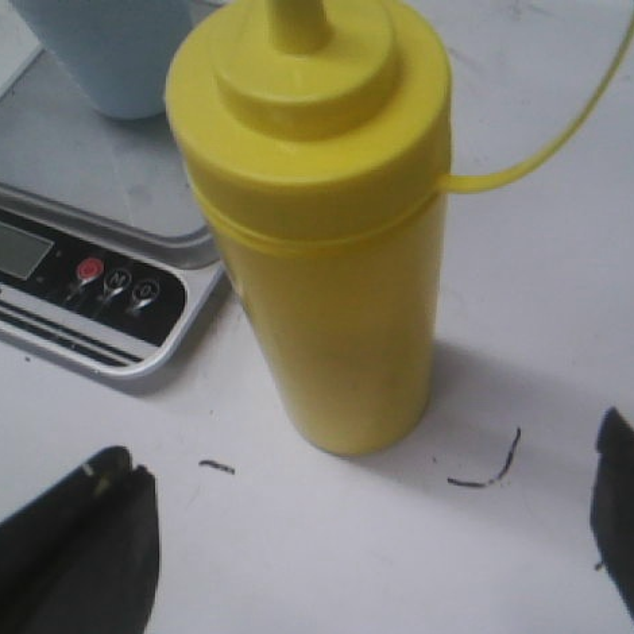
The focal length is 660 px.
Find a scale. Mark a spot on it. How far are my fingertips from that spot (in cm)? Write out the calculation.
Where the fingertips would meet: at (369, 488), depth ≈ 11.7 cm
Scale: at (70, 243), depth ≈ 29.6 cm
Forward = object depth - fingertip depth = 29.6 - 11.7 = 17.9 cm
Right of the fingertips ≈ -13.2 cm
Down from the fingertips ≈ -6.1 cm
Distance = sqrt(forward^2 + right^2 + down^2) = sqrt(17.9^2 + (-13.2)^2 + (-6.1)^2) = 23.1 cm
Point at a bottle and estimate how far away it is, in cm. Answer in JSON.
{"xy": [308, 104], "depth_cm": 12.3}
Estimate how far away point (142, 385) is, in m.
0.28
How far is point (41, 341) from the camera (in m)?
0.27
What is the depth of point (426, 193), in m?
0.14
